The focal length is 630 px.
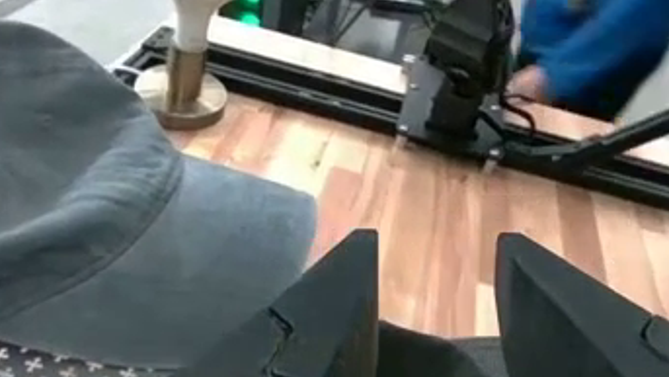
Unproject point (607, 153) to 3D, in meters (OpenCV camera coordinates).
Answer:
(0.315, -0.040, 0.703)

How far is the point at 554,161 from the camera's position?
72.3cm

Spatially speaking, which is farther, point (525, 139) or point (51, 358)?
point (525, 139)

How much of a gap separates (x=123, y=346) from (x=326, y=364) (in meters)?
0.255

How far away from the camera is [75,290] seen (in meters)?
0.288

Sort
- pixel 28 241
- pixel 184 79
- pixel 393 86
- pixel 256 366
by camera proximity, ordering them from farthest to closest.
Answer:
pixel 393 86
pixel 184 79
pixel 28 241
pixel 256 366

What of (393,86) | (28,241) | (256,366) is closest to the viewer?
(256,366)

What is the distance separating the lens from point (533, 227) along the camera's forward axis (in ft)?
2.151

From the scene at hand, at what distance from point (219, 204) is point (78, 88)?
9.1cm

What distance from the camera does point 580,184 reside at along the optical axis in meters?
0.733

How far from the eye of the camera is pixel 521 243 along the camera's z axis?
0.327 ft

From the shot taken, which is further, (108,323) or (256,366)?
(108,323)

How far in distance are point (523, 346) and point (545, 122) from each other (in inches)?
30.36

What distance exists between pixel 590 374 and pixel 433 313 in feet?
1.583

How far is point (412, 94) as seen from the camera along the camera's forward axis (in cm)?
77.3

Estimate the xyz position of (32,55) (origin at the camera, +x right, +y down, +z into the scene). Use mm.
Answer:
(-144, -64, 311)

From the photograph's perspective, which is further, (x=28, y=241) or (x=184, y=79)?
(x=184, y=79)

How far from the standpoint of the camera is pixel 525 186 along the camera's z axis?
71.3 cm

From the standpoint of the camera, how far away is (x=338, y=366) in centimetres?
6.6

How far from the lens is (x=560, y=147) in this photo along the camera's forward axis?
73.6 centimetres

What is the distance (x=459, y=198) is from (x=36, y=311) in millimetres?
472

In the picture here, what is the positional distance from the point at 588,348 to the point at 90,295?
0.857 feet

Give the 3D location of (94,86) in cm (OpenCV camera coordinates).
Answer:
(-12.3, -5.3, 33.6)
